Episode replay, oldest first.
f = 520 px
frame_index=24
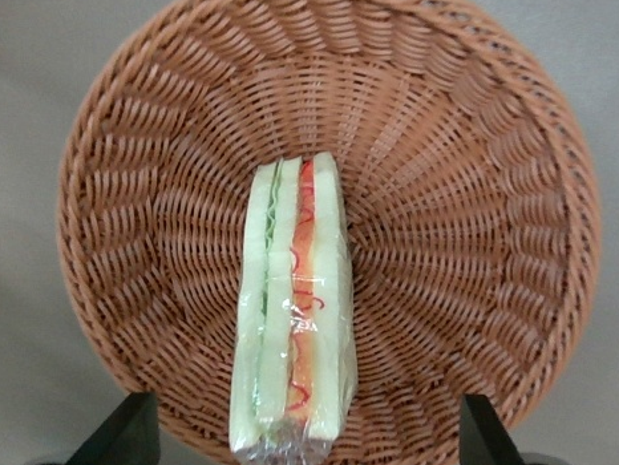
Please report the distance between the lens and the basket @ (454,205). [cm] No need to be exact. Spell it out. thirty centimetres
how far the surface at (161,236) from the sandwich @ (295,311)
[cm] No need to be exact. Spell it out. thirteen centimetres
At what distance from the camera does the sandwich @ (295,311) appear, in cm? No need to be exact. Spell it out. twenty-four centimetres
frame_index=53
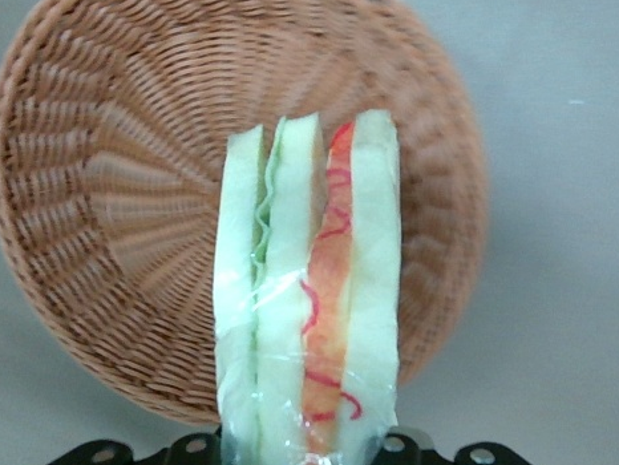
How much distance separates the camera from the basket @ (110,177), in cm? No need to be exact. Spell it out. thirty-five centimetres
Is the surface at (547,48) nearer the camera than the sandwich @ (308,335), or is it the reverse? the sandwich @ (308,335)
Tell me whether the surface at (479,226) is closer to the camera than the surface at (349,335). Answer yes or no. no
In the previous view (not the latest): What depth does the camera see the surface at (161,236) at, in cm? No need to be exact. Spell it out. thirty-four centimetres
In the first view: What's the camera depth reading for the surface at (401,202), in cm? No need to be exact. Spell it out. thirty centimetres
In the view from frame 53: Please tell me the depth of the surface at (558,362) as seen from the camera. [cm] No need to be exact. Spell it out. thirty-four centimetres
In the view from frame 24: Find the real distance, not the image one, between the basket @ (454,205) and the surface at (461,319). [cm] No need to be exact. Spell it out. seven centimetres
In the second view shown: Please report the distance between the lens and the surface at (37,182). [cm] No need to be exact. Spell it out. thirty-four centimetres
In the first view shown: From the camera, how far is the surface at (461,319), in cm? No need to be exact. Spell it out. thirty-two centimetres
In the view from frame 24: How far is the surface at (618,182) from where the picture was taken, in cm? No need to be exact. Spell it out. twenty-nine centimetres
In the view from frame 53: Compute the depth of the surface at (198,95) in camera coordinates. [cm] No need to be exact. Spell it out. thirty-three centimetres
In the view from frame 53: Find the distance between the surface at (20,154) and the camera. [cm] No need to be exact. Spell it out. thirty-two centimetres
